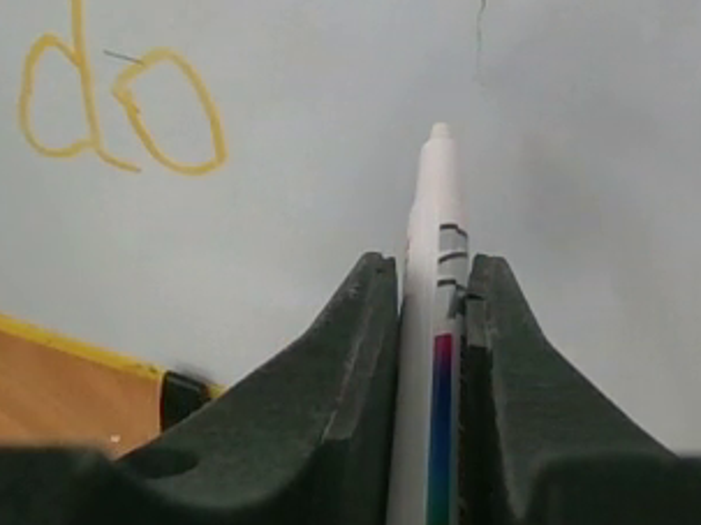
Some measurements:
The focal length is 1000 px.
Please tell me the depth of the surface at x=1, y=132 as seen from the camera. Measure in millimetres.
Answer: 281 millimetres or so.
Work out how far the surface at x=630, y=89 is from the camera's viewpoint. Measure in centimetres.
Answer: 20.2 centimetres from the camera.
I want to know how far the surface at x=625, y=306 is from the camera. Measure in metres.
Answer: Maybe 0.232 metres.
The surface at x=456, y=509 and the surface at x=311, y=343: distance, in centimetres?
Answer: Roughly 2.4 centimetres.
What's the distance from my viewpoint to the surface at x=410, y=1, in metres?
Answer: I'd estimate 0.210 metres.
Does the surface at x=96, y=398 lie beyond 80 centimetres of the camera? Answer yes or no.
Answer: no
